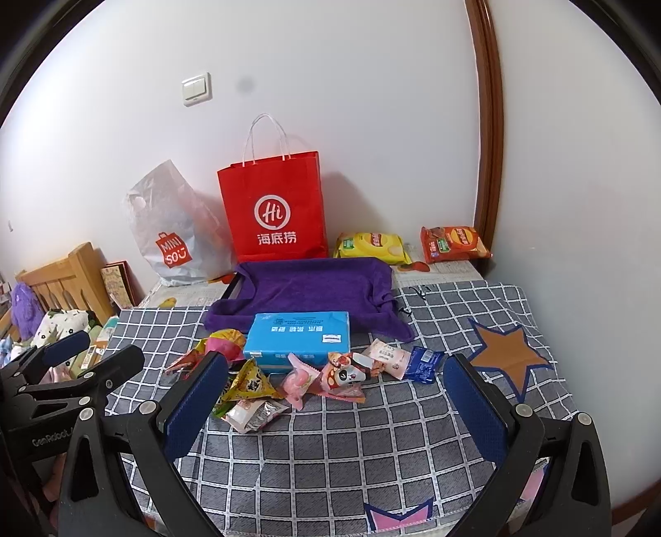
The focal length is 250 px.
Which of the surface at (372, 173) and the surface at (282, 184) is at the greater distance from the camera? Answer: the surface at (372, 173)
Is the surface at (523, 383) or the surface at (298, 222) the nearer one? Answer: the surface at (523, 383)
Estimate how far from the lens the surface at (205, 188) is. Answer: ~627 mm
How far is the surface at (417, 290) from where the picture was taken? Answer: ~516 mm
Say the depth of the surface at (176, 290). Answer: ~586 mm
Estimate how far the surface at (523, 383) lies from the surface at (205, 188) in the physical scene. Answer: ~858 mm
